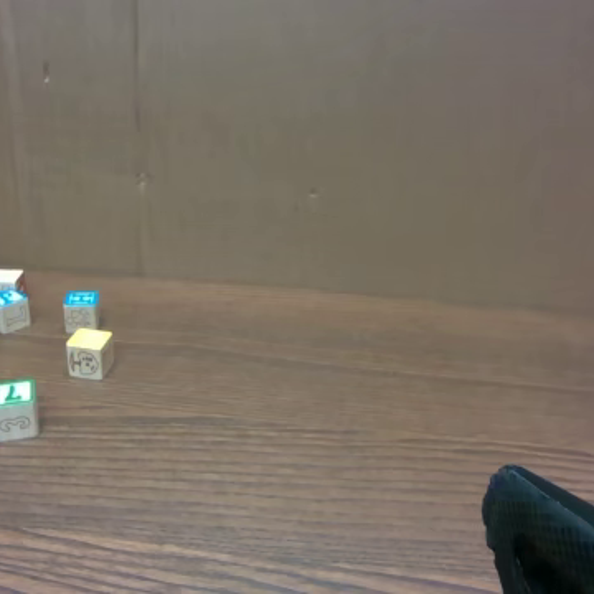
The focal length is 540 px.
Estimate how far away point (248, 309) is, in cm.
58.1
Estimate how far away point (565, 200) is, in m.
0.560
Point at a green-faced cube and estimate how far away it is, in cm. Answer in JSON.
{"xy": [12, 401], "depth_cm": 36.8}
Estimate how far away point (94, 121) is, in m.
0.580
